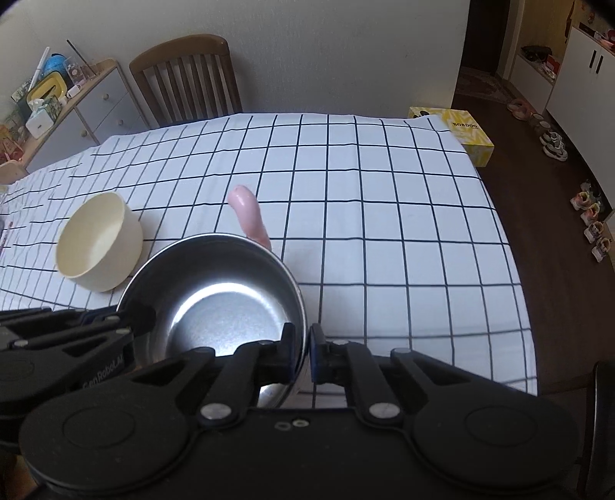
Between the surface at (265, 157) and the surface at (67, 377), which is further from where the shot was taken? the surface at (265, 157)
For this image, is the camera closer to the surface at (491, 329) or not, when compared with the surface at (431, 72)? yes
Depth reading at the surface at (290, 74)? about 860 mm
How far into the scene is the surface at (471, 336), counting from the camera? about 210 mm
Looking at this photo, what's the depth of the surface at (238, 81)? about 887 mm
